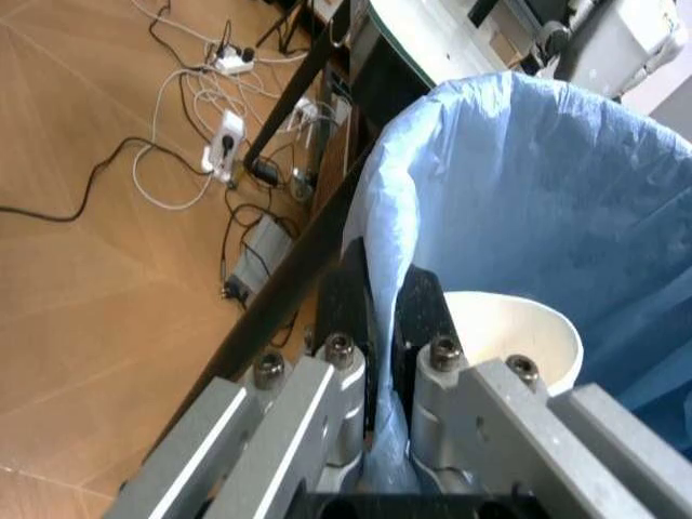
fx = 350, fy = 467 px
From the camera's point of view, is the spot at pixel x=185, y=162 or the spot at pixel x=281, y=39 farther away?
the spot at pixel x=281, y=39
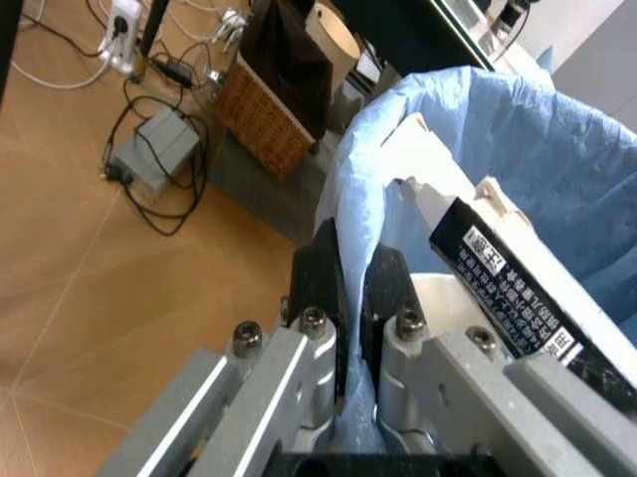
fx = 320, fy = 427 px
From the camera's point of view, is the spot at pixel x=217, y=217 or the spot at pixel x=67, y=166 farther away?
the spot at pixel x=217, y=217
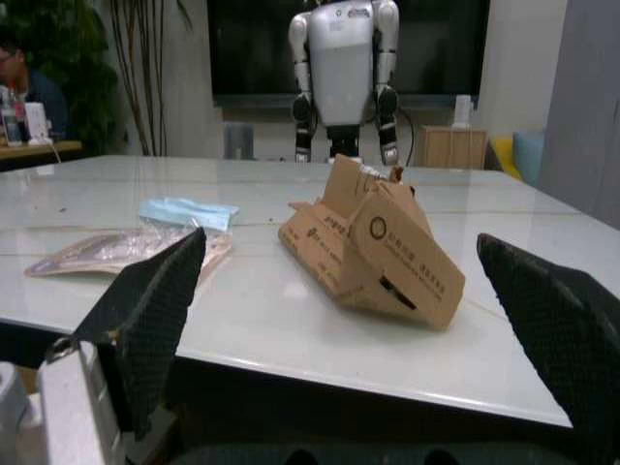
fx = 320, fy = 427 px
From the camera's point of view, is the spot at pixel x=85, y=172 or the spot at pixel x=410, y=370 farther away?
the spot at pixel x=85, y=172
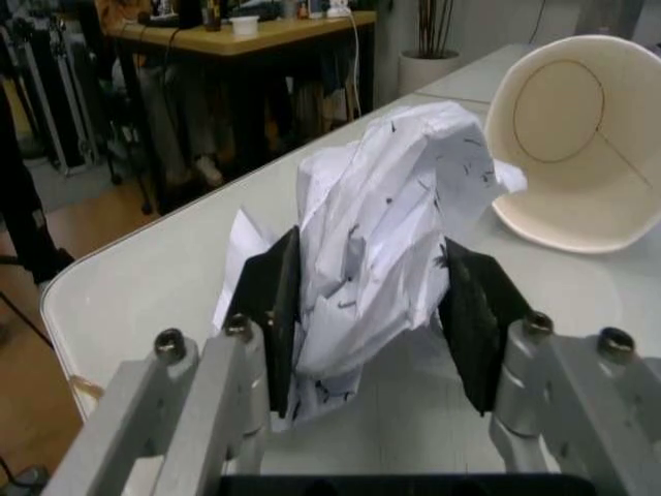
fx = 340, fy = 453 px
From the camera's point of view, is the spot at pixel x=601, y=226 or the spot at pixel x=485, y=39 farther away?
the spot at pixel x=485, y=39
